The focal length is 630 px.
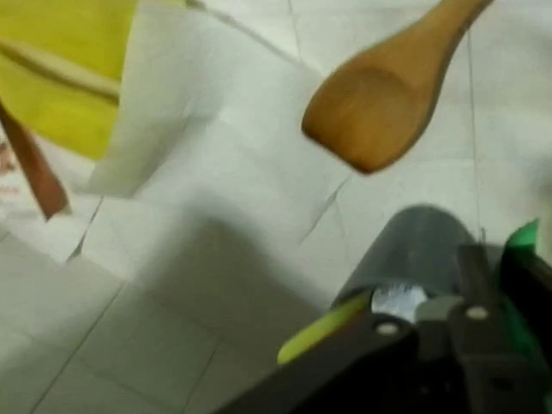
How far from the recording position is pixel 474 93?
38.0 cm

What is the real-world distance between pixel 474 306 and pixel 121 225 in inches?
19.09

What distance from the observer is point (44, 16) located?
39.2 centimetres

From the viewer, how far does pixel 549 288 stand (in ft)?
0.434

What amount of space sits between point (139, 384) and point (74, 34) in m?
0.312

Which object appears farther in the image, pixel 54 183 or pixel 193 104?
pixel 54 183

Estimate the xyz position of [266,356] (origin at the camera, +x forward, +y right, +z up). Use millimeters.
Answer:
(648, -9, -152)

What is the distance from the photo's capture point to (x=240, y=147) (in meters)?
0.471

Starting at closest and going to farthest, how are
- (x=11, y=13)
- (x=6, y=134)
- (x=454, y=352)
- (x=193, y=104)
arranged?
(x=454, y=352), (x=11, y=13), (x=193, y=104), (x=6, y=134)

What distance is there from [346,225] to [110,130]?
18.2 cm

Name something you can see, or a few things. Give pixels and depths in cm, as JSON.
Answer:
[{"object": "wooden spoon", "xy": [396, 84], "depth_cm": 37.9}]

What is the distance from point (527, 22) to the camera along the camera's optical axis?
341 millimetres

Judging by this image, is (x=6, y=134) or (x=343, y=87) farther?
(x=6, y=134)

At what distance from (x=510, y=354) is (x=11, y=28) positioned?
380 millimetres

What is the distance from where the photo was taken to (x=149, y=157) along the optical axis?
1.519 feet

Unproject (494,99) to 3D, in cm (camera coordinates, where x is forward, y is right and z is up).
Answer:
(37.7, 13.5, 6.8)

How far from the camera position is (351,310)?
388mm

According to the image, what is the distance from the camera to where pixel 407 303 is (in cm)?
36.9
